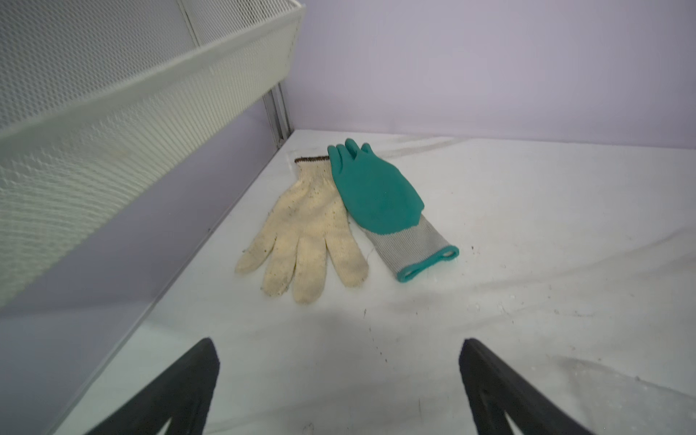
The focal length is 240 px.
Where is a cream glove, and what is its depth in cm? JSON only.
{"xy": [304, 233], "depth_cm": 27.4}
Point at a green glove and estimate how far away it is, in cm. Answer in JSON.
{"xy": [376, 191], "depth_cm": 27.8}
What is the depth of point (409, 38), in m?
0.356
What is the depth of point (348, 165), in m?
0.312
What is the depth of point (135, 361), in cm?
20.7
